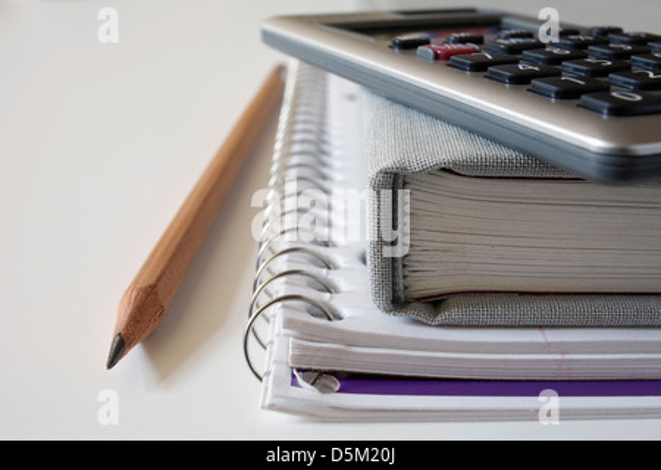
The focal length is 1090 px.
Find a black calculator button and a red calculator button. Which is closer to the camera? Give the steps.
Black calculator button: pixel (567, 87), depth ≈ 20.2 cm
Red calculator button: pixel (444, 50), depth ≈ 24.2 cm
Comparison: 20.2 < 24.2
Closer to the camera: black calculator button
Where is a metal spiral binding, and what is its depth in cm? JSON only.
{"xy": [291, 165], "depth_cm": 26.9}
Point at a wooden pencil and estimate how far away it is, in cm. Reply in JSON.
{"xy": [191, 225], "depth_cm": 24.9}
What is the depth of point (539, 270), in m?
0.211
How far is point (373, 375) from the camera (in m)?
0.206
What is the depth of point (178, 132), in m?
0.340
